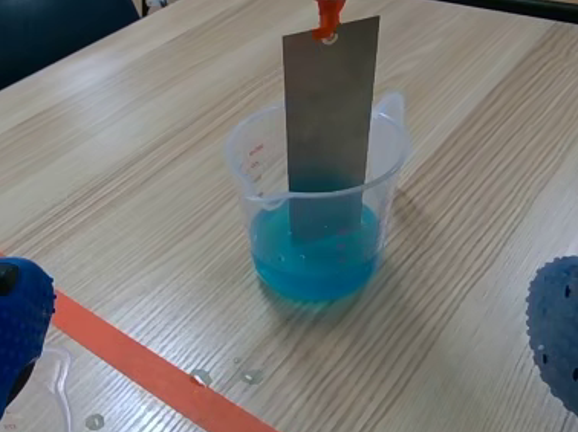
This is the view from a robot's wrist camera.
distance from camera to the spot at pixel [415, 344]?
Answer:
Roughly 31.9 cm from the viewpoint.
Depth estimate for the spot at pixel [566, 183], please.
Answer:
Roughly 42.2 cm.
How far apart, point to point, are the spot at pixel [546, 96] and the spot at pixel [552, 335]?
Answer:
That's roughly 46.1 cm.
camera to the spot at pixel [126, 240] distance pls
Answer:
About 39.6 cm from the camera.
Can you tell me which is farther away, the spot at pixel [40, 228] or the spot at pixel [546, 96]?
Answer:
The spot at pixel [546, 96], by depth.
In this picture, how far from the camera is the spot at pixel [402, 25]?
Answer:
Estimated at 64.0 cm.
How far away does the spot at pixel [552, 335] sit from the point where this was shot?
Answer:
It's 9.9 cm away.
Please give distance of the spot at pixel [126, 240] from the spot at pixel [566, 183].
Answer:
Roughly 29.9 cm in a straight line.
